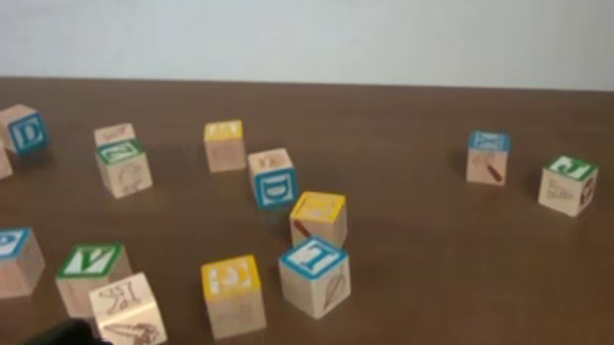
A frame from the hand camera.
Input: Not the length, the width: how wide is the cube seen at <315, 263> in centimetres?
Output: 4.4cm
Input: What's the camera's distance to the cube seen at <315, 263> in centimetres?
Output: 32.8cm
